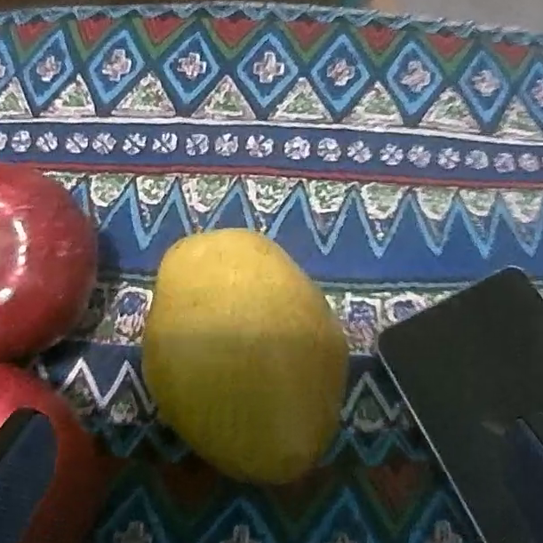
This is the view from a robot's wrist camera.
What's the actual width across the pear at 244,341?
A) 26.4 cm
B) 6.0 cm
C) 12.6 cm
B
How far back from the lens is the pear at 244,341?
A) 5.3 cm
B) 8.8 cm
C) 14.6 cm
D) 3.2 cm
C
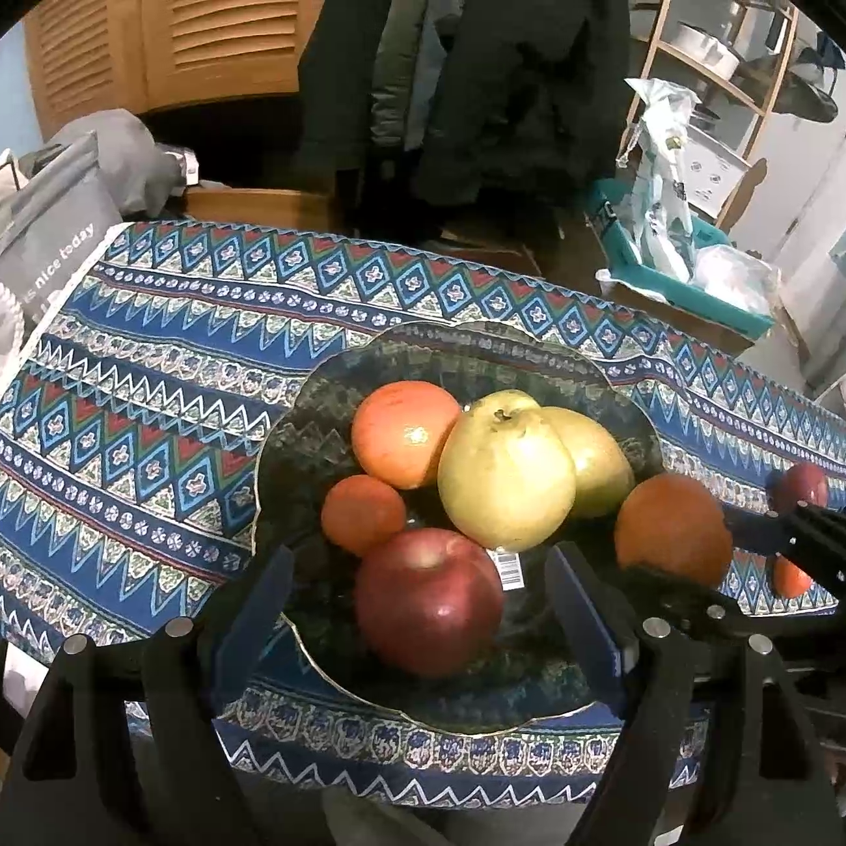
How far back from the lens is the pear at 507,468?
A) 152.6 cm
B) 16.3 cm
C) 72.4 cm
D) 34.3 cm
B
